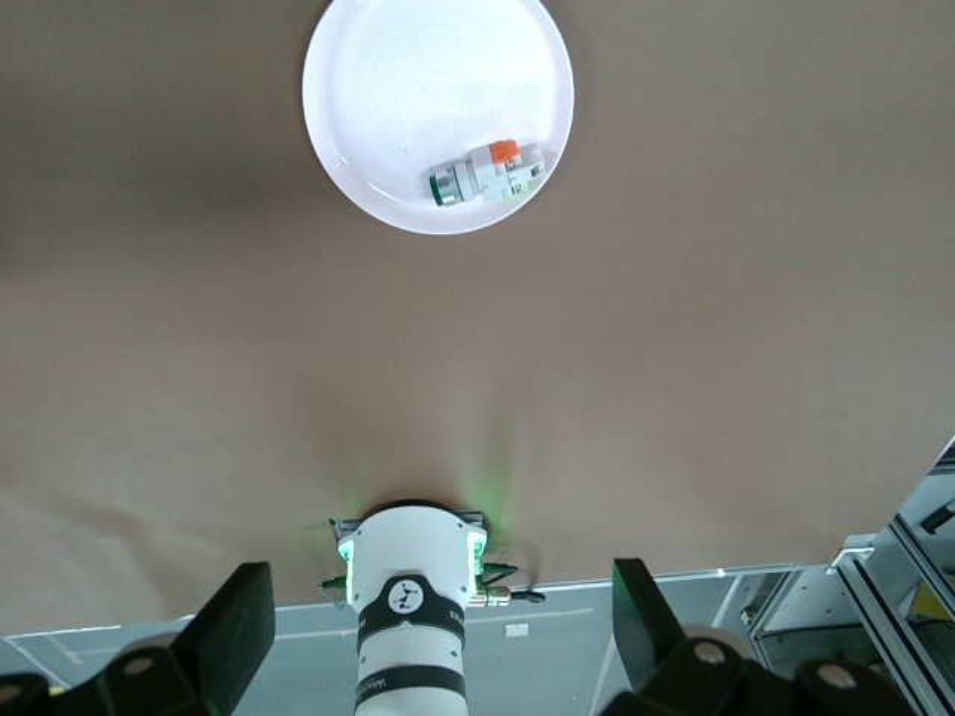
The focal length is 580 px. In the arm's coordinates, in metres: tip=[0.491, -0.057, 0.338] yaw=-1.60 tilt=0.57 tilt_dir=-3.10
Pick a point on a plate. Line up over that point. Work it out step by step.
Plate: pixel (412, 82)
Spot straight below the gripper: (438, 150)
Offset right in the picture ≈ -0.015 m
Offset up in the picture ≈ 0.047 m
Picture right, in the arm's axes = (cos(yaw), sin(yaw)) = (cos(-1.60), sin(-1.60)) = (-0.029, -1.000)
Picture up, in the arm's axes = (-sin(yaw), cos(yaw)) = (1.000, -0.029)
Move = offset right · picture right + offset up · picture up = -0.015 · (-0.029, -1.000) + 0.047 · (1.000, -0.029) = (0.047, 0.014) m
Goal = tip + move = (0.491, -0.057) + (0.047, 0.014) = (0.538, -0.043) m
Length of the move = √(0.047² + 0.014²) = 0.049 m
Lined up before the move (within 0.02 m)? 0.049 ≥ 0.02, so no
